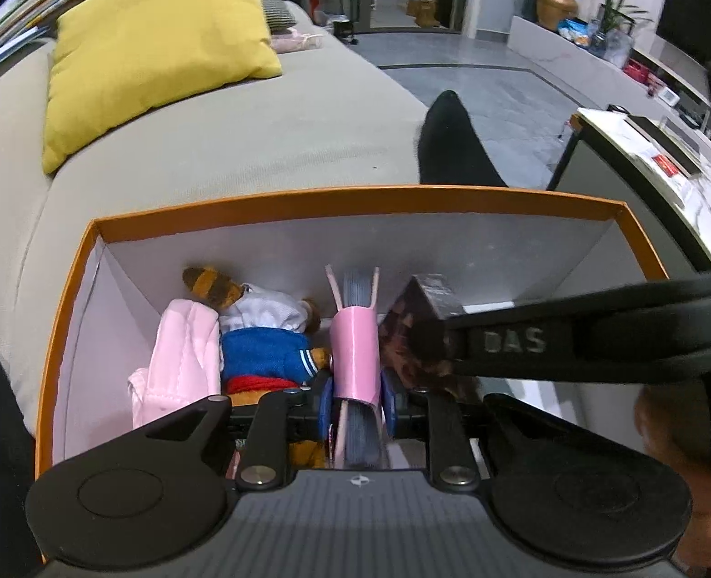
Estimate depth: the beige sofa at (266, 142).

It's roughly 344 mm from the lens.

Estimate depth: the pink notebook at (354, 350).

It's roughly 136 mm from the lens.

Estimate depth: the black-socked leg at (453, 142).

It's roughly 303 mm from the lens.

